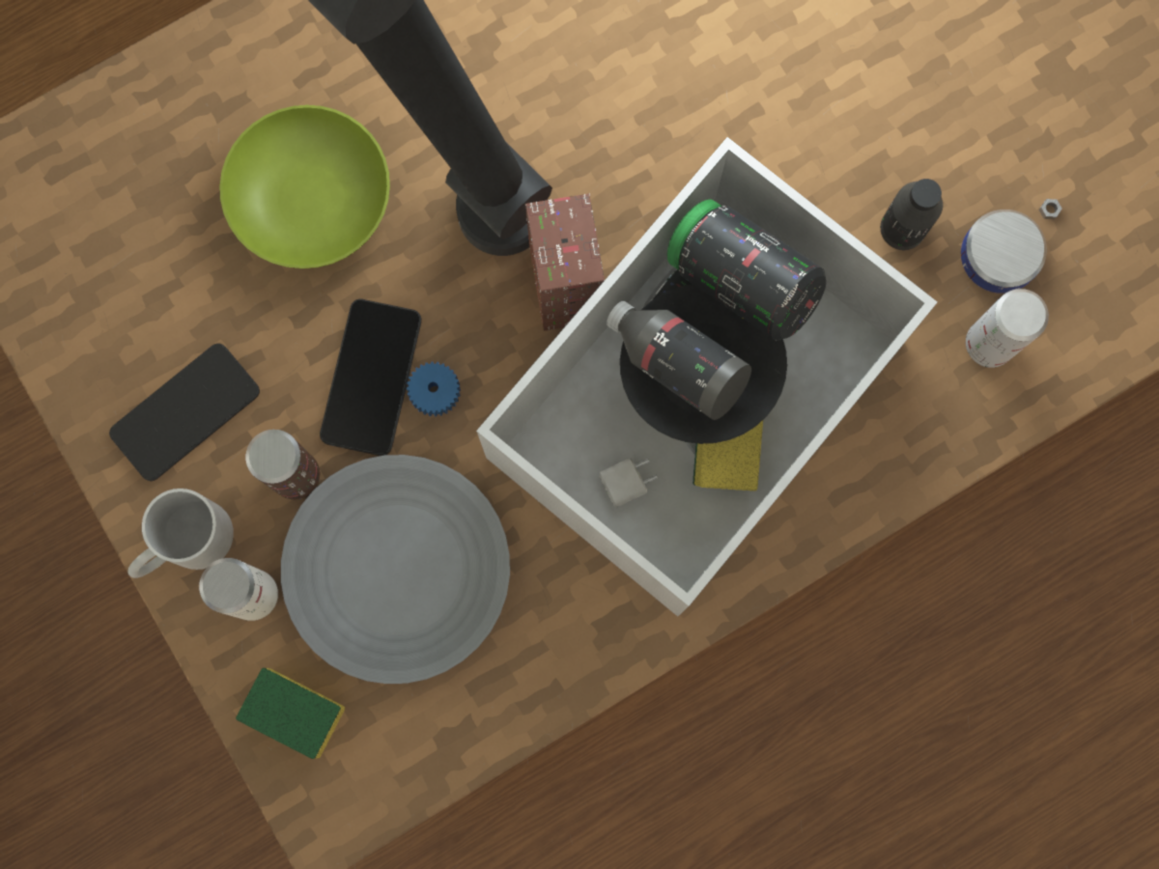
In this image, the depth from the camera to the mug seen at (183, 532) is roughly 1.72 meters.
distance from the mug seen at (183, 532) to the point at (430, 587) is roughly 0.26 meters
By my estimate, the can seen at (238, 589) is 1.58 meters from the camera.
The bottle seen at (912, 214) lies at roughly 1.68 meters from the camera.
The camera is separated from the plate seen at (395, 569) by 1.71 meters.
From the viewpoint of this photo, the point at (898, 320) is 1.69 meters away.
